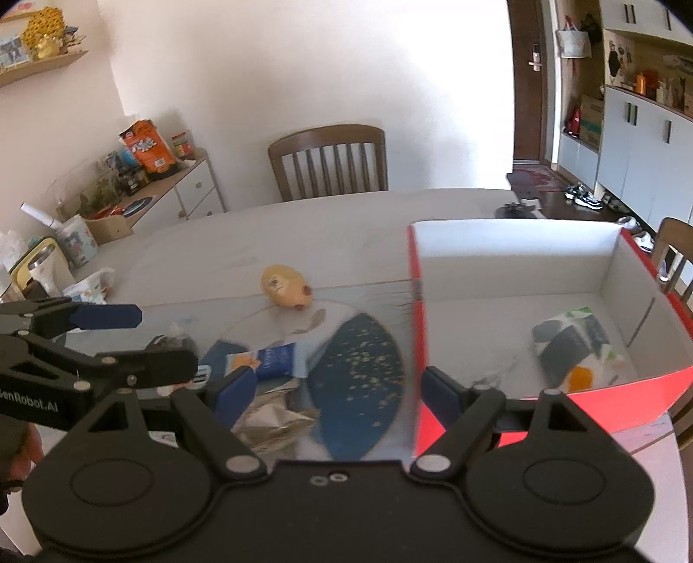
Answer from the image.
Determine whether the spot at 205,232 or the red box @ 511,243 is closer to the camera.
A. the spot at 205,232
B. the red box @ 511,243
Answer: B
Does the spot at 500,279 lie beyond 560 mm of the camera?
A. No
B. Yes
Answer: A
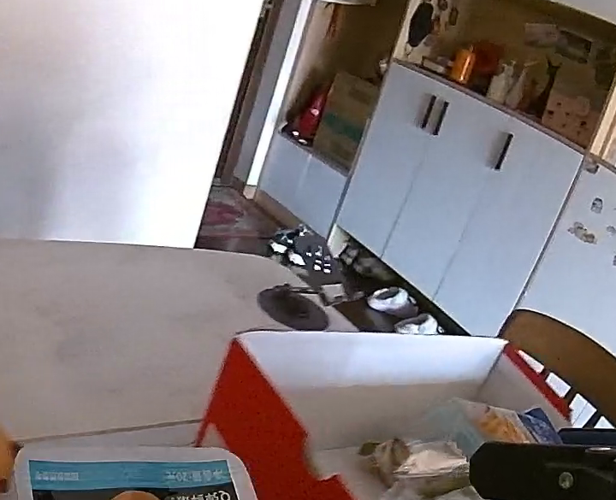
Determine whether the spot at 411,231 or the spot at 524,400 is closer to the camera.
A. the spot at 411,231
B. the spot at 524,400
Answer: B
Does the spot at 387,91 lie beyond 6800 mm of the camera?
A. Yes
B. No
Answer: B
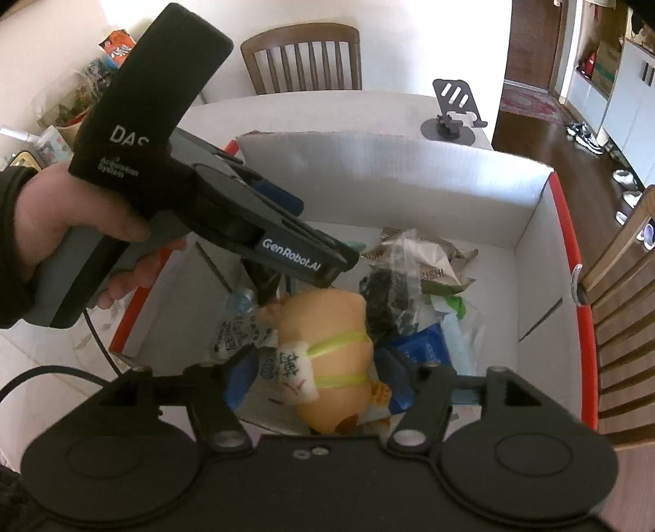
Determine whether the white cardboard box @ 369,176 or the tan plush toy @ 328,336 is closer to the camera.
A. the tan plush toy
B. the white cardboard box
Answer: A
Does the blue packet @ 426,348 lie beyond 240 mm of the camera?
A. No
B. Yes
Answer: A
